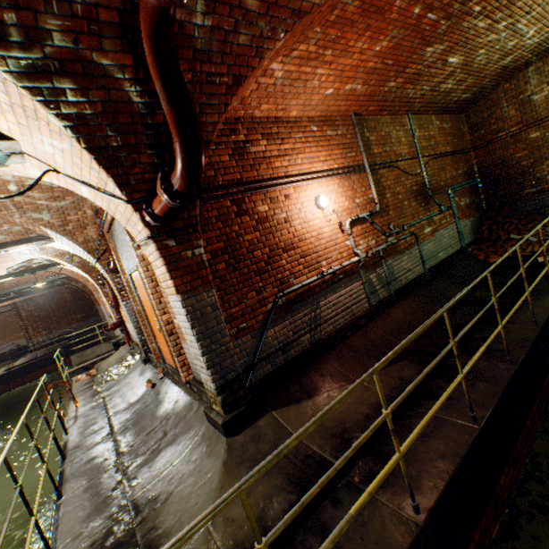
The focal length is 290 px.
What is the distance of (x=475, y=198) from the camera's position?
9.02 m

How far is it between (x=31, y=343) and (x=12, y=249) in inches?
790

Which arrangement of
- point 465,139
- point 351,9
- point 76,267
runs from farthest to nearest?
point 76,267 > point 465,139 > point 351,9

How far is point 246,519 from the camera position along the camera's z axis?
2.65m

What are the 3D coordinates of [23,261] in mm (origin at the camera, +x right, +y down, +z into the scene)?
(-8653, -438, 10006)

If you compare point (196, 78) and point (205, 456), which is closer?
point (196, 78)

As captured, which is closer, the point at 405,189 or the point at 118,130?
the point at 118,130

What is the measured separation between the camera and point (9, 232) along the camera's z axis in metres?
6.38

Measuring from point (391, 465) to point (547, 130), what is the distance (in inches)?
394

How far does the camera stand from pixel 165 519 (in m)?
2.96

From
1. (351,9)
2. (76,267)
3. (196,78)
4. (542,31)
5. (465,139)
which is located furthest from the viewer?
(76,267)

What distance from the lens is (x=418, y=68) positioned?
5.33 metres

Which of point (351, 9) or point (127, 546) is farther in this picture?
point (351, 9)

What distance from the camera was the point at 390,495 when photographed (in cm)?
255

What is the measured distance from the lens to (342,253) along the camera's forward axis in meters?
5.39

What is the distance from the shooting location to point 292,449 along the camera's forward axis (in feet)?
10.8

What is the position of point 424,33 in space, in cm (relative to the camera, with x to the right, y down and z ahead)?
(227, -365, 436)

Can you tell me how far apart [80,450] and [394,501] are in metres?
5.56

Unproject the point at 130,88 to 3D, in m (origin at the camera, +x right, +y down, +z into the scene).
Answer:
(-1.30, -1.68, 2.63)

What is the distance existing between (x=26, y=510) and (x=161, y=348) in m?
14.1

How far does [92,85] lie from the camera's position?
96.7 inches

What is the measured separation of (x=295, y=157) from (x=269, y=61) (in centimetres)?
162

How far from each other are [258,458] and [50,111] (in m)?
3.93
